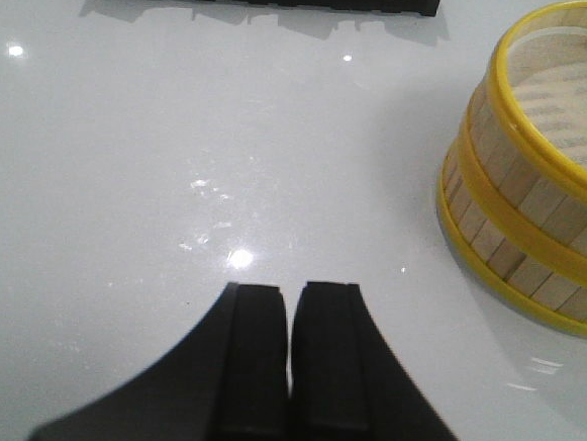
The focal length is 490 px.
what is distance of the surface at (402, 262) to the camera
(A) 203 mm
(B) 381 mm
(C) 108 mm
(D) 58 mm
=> (B) 381 mm
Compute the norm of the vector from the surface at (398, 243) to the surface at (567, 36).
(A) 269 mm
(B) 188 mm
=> (B) 188 mm
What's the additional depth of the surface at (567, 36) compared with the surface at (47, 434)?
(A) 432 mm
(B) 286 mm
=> (B) 286 mm
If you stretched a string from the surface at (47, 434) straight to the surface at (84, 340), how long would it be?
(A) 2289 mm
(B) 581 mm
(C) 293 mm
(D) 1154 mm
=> (C) 293 mm
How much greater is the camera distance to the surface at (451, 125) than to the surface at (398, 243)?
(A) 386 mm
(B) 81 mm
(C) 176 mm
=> (B) 81 mm
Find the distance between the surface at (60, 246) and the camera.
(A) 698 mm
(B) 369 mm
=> (B) 369 mm
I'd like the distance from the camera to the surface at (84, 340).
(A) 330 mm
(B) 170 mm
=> (A) 330 mm
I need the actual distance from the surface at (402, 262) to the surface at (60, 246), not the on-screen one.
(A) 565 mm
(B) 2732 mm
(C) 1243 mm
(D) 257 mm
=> (D) 257 mm
